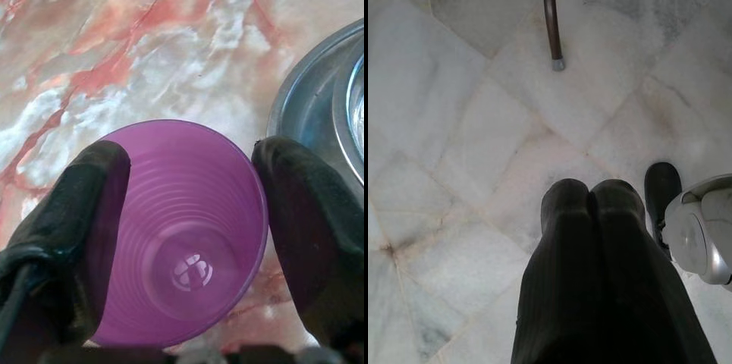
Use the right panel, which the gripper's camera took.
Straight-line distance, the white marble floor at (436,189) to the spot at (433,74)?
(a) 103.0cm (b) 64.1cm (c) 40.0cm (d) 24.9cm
d

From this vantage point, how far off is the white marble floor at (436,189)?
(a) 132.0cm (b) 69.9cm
b

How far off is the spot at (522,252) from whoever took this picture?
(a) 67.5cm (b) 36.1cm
a

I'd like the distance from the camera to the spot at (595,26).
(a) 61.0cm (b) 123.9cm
a

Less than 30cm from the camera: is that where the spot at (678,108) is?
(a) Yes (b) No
b

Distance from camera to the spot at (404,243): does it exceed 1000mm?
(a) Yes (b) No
b

